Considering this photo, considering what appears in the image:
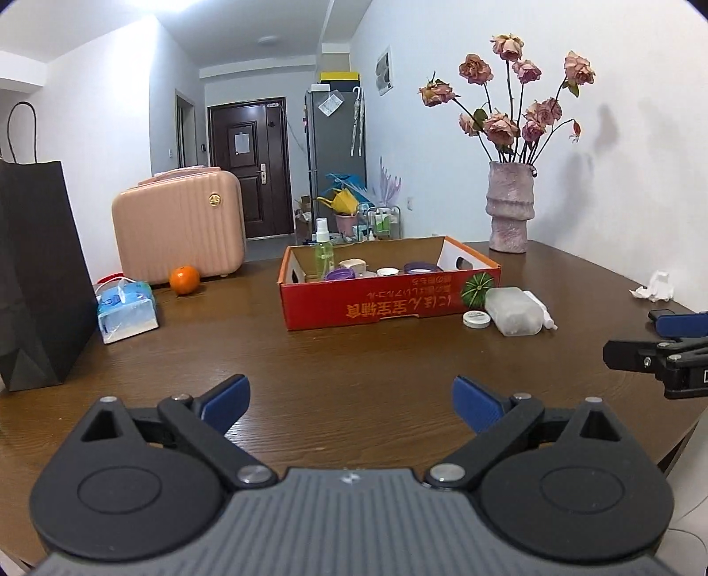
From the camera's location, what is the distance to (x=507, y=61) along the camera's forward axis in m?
0.563

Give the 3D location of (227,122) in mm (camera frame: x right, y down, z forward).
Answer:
(-1848, -2565, 4140)

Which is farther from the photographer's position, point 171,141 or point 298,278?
point 171,141

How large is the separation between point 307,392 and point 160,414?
262 millimetres

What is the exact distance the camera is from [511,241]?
0.795 meters

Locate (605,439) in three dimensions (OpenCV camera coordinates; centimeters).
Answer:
(7.3, 4.1, 6.8)

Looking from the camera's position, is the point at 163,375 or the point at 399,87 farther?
the point at 399,87

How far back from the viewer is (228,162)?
4361 mm

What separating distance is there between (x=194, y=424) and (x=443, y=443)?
0.234 meters

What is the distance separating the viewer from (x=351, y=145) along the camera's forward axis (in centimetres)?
305.0

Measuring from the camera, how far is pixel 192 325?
49.0cm

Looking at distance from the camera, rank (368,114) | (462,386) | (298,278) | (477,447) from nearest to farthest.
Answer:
1. (477,447)
2. (462,386)
3. (298,278)
4. (368,114)

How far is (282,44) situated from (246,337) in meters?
4.307

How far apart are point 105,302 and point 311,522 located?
56.0 centimetres

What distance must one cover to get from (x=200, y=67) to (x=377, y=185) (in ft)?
10.793

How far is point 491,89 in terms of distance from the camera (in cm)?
101.2

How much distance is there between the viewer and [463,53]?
43.86 inches

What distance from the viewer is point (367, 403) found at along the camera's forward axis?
0.314 meters

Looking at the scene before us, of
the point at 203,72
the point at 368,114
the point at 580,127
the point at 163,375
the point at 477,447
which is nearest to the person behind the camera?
the point at 477,447

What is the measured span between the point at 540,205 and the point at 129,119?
3.070 m

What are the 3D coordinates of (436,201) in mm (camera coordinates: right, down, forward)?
(461, -520, 1732)

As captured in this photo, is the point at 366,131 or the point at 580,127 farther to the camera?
the point at 366,131

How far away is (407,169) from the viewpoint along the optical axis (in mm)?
2079
